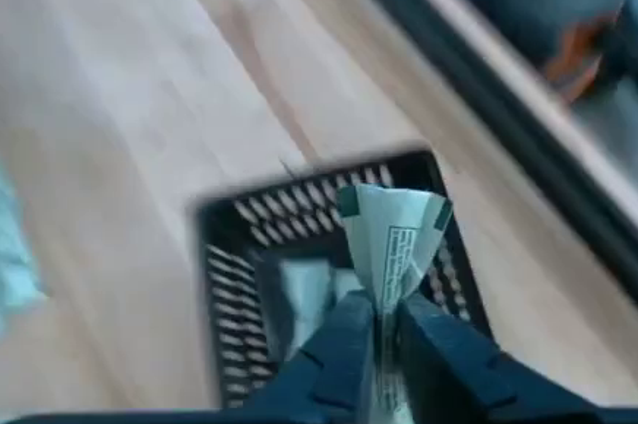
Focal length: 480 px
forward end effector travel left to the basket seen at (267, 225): 4.9 inches.
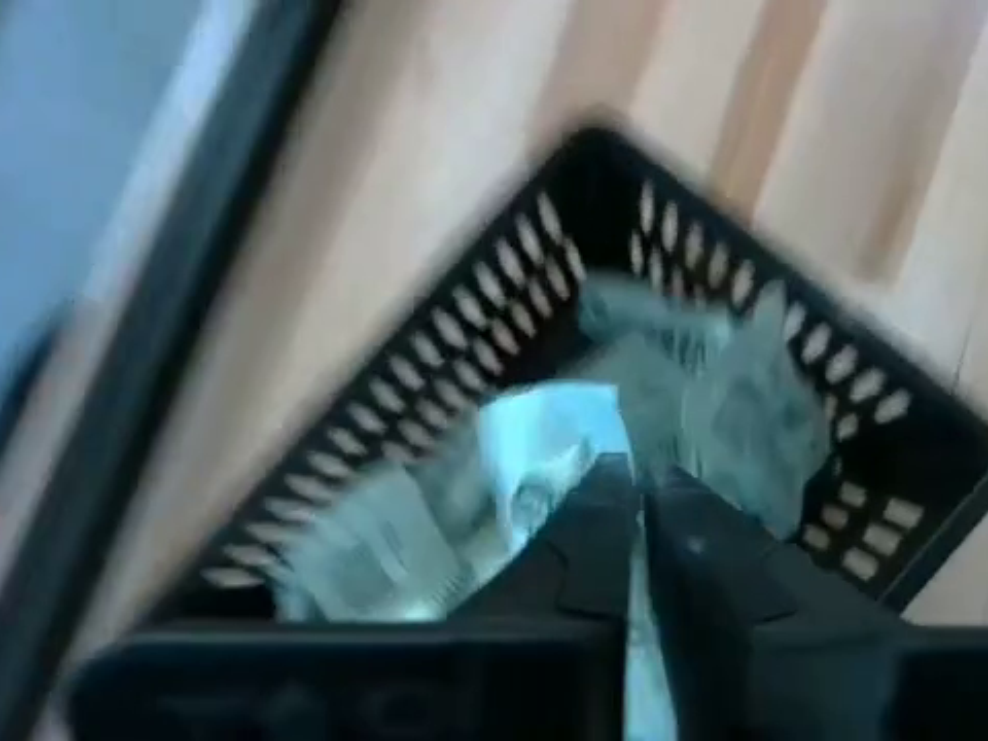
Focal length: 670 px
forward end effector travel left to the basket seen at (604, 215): 2.6 inches.
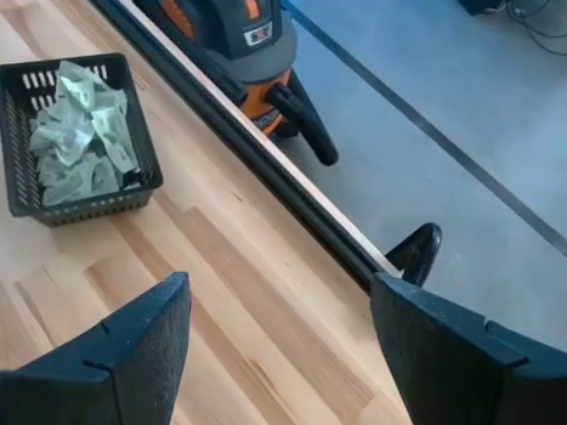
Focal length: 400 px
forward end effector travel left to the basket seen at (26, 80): 11.1 inches.
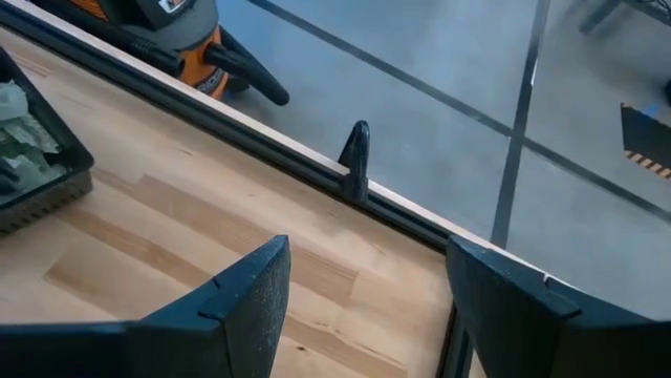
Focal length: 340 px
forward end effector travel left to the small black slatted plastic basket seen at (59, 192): 5.8 inches.
